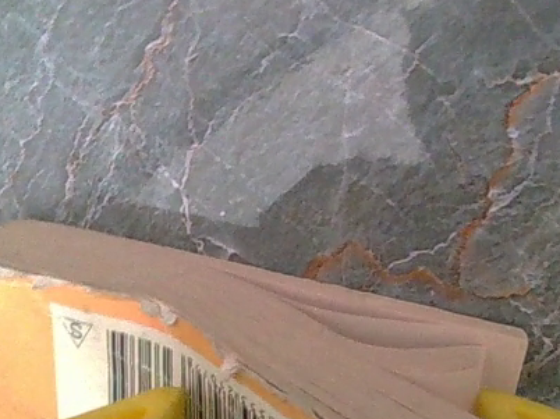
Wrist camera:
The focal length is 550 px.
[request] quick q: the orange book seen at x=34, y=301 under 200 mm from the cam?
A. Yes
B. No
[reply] A
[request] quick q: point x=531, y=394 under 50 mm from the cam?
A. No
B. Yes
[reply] A
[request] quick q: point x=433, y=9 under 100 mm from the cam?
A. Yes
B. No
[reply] A
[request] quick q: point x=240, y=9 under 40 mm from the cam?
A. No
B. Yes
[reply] A
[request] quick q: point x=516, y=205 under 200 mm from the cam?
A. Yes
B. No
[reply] A
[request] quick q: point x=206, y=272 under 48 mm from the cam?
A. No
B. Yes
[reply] A
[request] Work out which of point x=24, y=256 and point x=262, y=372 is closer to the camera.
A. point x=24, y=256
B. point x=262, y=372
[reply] B
